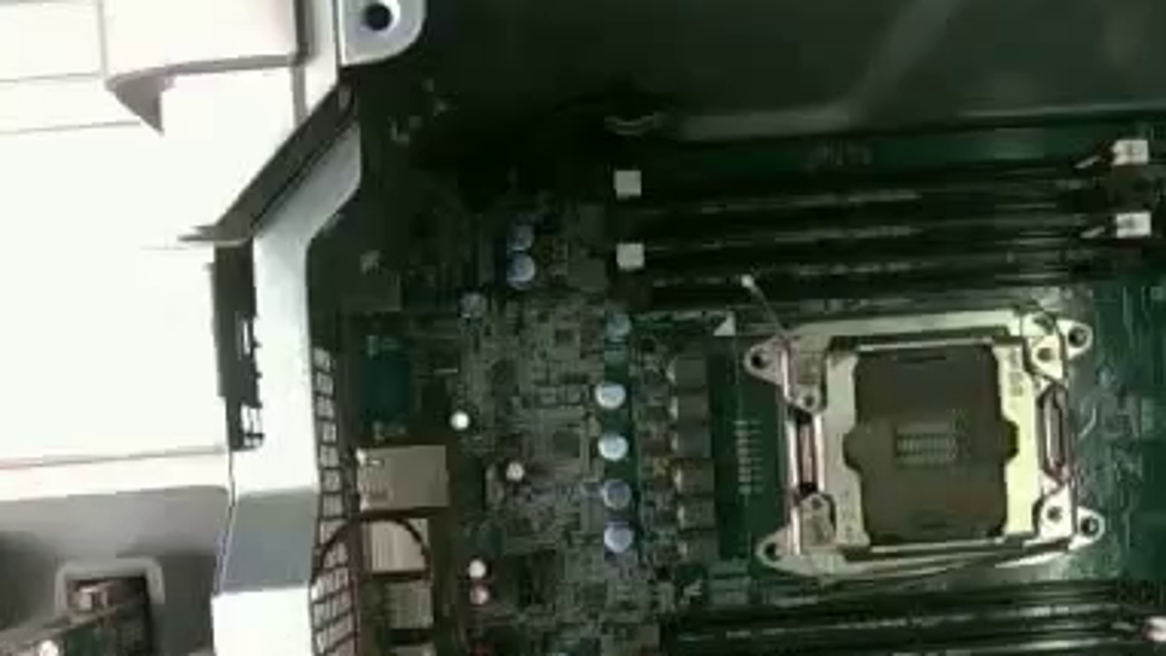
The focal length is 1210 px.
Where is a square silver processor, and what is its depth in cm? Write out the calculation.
Pixel: (926, 428)
Edge pixels: (785, 452), (1068, 434)
Span in the image = √((1068 − 785)² + (452 − 434)²) = 284 px
True span ≈ 8.4 cm
Distance = focal length × true span ÷ span in the image = 1210 × 8.4 ÷ 284 = 35.8 cm
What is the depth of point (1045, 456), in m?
0.353
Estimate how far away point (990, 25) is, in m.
0.278
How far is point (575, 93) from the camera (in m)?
0.310
